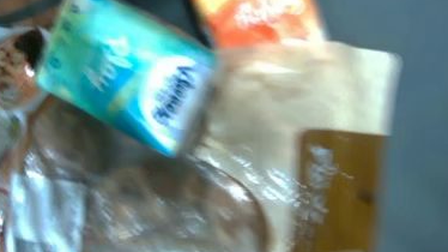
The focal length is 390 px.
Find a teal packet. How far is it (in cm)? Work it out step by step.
Position in the image: (125, 69)
Opposite edges: (53, 29), (200, 109)
Apparent size = √((200 - 53)² + (109 - 29)²) = 167 px
Real size ≈ 7.4 cm
Distance = focal length · real size / apparent size = 390 · 7.4 / 167 = 17.3 cm
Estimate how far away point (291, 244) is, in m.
0.195
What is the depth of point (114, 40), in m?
0.166
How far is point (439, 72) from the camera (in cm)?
22.0
